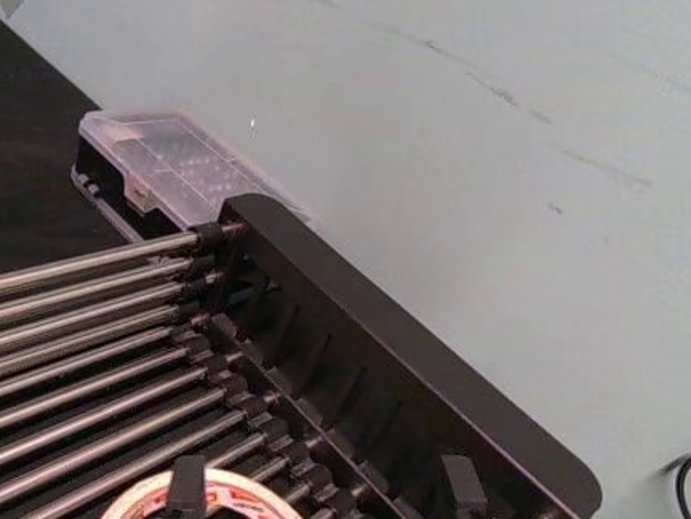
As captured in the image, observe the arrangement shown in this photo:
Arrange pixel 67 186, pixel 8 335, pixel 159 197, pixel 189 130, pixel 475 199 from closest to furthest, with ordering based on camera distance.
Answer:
pixel 8 335
pixel 475 199
pixel 159 197
pixel 67 186
pixel 189 130

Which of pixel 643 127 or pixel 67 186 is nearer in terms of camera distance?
pixel 643 127

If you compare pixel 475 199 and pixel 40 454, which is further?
pixel 475 199

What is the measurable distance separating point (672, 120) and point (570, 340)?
0.115 m

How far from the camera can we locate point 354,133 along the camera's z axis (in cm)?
39.5

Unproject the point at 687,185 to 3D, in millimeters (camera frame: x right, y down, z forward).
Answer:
(149, -32, 286)

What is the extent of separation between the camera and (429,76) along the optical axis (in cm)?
35.5

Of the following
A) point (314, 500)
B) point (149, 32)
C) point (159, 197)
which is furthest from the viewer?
point (149, 32)

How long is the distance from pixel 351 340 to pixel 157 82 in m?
0.328

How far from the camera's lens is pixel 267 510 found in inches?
10.10

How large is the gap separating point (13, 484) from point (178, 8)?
370 millimetres

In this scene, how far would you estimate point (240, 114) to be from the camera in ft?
1.492

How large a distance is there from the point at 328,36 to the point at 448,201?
0.422 feet

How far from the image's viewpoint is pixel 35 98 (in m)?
0.528

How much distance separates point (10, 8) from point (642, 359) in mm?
671

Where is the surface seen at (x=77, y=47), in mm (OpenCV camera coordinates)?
(-249, -197, 576)

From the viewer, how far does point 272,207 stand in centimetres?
33.5

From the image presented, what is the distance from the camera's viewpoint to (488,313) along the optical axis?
1.180ft

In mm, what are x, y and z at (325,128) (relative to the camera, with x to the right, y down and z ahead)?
(-13, -83, 408)

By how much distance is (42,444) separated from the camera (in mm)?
254

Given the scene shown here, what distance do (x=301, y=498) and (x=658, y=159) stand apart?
0.221m

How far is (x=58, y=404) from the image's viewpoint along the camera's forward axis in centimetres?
27.3

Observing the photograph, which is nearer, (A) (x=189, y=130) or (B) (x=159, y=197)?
(B) (x=159, y=197)
